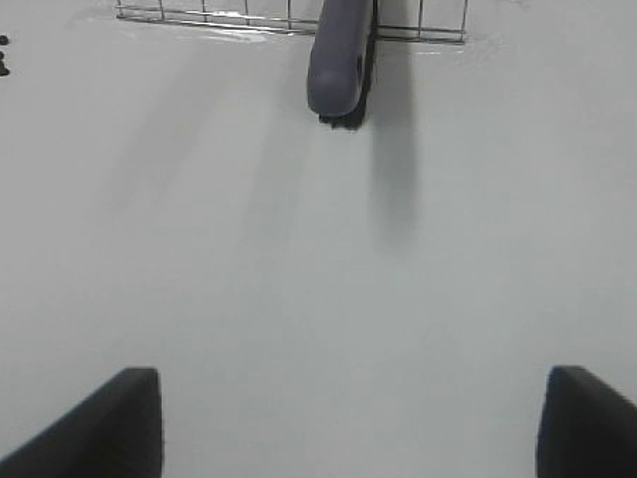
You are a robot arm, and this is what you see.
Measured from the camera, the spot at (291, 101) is 54.3 centimetres away.
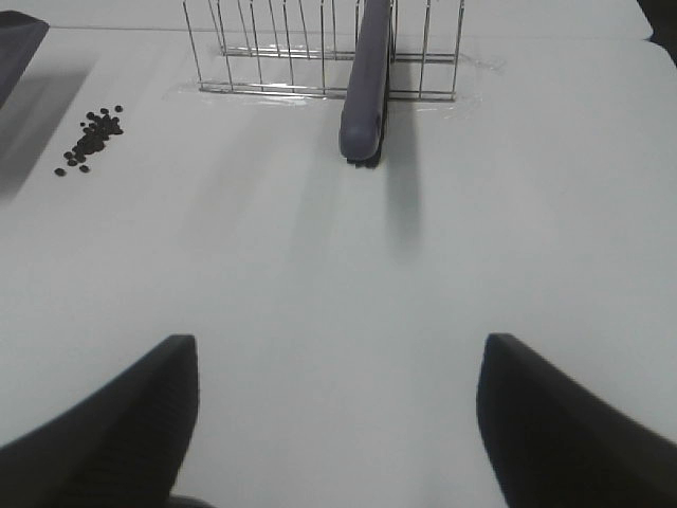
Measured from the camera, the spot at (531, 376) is 9.7 centimetres away.
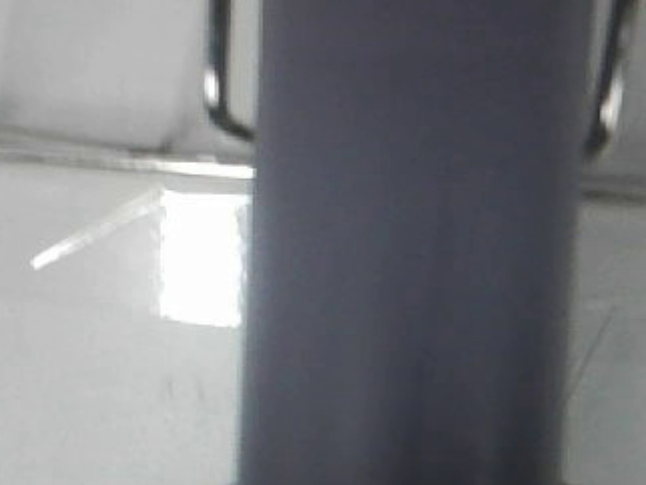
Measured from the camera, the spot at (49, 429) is 21.8 centimetres away.
